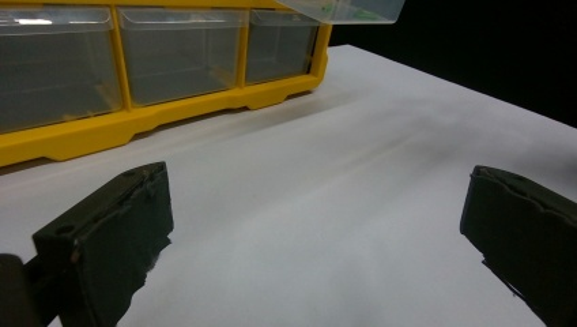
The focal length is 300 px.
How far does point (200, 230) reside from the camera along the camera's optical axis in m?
0.196

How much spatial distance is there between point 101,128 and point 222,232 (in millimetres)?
133

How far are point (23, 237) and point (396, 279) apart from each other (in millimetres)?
227

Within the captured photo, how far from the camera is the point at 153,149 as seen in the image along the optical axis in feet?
0.843

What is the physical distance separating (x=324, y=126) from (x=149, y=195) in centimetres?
28.5

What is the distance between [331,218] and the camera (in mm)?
225

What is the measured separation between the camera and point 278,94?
36.2cm

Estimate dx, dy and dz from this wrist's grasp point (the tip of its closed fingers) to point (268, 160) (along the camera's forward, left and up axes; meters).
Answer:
(0.159, 0.028, 0.011)

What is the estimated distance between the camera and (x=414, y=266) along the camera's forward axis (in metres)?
0.201

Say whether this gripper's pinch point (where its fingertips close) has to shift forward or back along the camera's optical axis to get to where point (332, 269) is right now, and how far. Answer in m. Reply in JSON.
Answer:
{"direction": "forward", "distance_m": 0.075}

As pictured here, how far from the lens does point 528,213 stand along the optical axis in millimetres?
61

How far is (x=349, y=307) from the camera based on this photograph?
170mm

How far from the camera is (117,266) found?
0.212 feet

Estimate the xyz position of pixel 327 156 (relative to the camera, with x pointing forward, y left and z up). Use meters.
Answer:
(0.294, -0.038, 0.008)

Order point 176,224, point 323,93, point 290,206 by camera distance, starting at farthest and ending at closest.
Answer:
point 323,93 > point 290,206 > point 176,224

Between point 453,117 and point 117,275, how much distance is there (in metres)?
0.468

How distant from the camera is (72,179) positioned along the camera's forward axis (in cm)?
21.4

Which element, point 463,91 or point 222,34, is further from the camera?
point 463,91

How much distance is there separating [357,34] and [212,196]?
2.462 ft

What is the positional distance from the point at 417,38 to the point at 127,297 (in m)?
1.032

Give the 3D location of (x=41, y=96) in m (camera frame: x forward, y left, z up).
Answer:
(0.208, 0.175, 0.048)

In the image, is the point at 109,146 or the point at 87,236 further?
the point at 109,146

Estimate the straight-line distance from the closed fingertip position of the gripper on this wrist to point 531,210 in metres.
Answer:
0.067

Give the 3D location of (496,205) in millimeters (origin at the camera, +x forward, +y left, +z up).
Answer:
(69, -49, -10)

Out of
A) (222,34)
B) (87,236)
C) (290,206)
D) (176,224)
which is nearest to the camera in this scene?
(87,236)

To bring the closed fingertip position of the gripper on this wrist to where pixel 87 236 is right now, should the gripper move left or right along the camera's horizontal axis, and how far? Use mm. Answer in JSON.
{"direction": "left", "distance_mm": 48}
